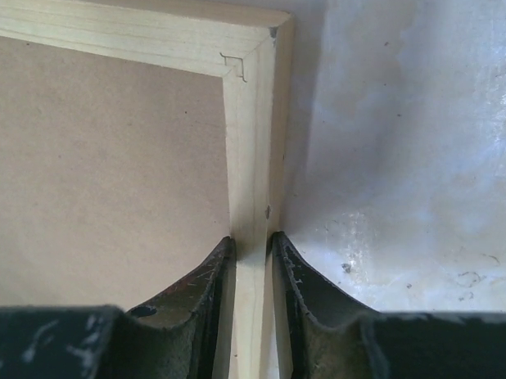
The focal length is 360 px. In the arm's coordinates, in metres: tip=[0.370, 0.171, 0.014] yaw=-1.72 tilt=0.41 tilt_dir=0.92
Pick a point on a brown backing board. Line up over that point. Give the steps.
Brown backing board: at (73, 214)
Going straight down, the gripper lands at: (253, 236)
Gap right in the picture ≈ -0.103 m
Gap up in the picture ≈ -0.020 m, ignoring height (the point only appears above the landing spot because of the viewpoint)
Picture right, in the arm's axes = (cos(yaw), sin(yaw)) = (cos(-1.72), sin(-1.72)) = (-0.149, -0.989)
Picture up, in the arm's axes = (-sin(yaw), cos(yaw)) = (0.989, -0.149)
Move = gap right × picture right + gap up × picture up = -0.103 × (-0.149, -0.989) + (-0.020) × (0.989, -0.149) = (-0.004, 0.105) m
Target = tip + move = (0.370, 0.171) + (-0.004, 0.105) = (0.366, 0.276) m
Length of the move = √((-0.004)² + 0.105²) = 0.105 m
Lined up to begin with (within 0.02 m)? 0.105 ≥ 0.02, so no
